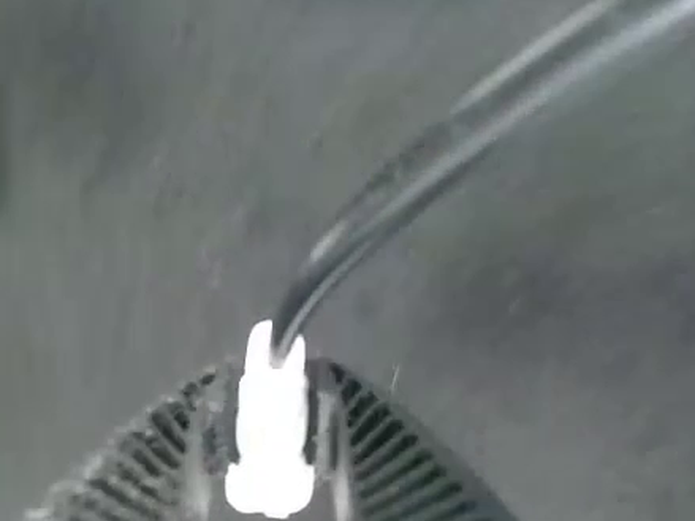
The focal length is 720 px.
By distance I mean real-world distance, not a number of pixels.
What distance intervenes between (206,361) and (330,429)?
0.096 m

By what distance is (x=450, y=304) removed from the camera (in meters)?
0.199

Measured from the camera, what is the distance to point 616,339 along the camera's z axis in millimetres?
206

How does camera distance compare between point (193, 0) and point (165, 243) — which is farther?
point (165, 243)

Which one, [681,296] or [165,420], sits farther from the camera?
[681,296]

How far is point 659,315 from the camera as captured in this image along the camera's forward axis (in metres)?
0.204

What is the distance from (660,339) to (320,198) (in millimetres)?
105

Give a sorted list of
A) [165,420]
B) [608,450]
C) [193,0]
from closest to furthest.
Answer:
[165,420]
[193,0]
[608,450]

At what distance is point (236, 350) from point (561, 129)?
0.103 meters

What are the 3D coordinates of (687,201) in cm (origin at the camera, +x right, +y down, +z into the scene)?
(8.8, -1.5, 19.2)

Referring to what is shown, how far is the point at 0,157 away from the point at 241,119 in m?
0.061

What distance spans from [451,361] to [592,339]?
4.0 centimetres

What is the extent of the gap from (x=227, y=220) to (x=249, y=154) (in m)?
0.019

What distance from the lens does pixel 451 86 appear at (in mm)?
178

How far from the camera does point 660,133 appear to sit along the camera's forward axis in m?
0.185

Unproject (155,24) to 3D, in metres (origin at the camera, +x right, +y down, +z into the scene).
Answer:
(-0.045, -0.055, 0.169)

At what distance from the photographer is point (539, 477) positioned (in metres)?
0.222

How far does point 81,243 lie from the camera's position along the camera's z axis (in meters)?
0.187

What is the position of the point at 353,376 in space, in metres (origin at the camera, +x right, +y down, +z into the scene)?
(0.001, 0.020, 0.123)

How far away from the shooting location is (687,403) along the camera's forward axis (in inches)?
8.46

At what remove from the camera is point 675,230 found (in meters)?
0.195

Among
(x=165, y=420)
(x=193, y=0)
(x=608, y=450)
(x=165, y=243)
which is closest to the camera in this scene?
(x=165, y=420)

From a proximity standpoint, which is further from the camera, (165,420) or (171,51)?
(171,51)
